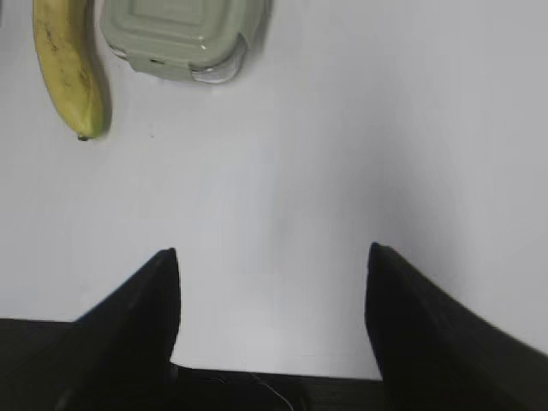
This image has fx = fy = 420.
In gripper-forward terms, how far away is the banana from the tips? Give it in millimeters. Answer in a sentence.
Along the gripper's pointing direction, the banana lies ahead of the fingertips by 229mm.
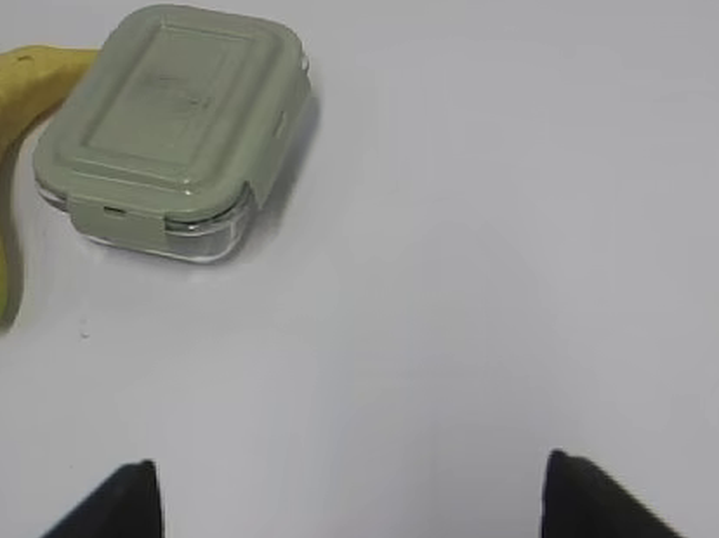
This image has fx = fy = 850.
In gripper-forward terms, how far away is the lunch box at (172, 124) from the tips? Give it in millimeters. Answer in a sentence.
Along the gripper's pointing direction, the lunch box at (172, 124) lies ahead of the fingertips by 314mm.
